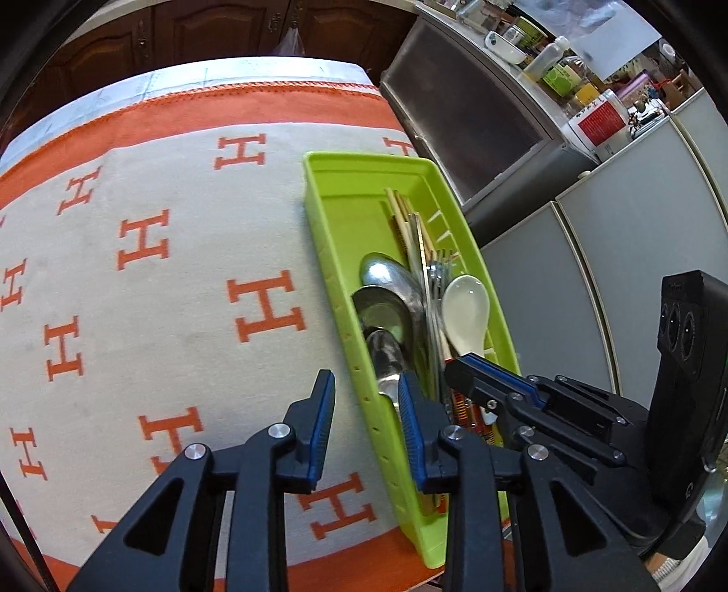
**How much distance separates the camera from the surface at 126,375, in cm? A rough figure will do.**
13 centimetres

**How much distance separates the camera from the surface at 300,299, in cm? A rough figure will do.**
19 centimetres

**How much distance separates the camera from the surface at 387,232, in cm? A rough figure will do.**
23 centimetres

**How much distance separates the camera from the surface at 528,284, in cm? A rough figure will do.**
52 centimetres

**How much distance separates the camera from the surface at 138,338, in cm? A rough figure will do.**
14 centimetres

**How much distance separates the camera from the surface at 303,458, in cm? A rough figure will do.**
7 centimetres

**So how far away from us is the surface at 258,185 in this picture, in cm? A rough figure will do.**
21 centimetres

